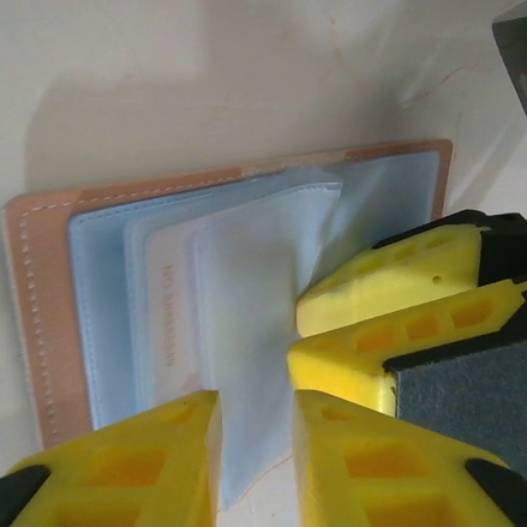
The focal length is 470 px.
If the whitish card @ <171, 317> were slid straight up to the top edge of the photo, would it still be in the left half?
Yes.

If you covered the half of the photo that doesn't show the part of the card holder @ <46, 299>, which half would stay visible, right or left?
Left.

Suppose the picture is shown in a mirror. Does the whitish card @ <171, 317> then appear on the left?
No.

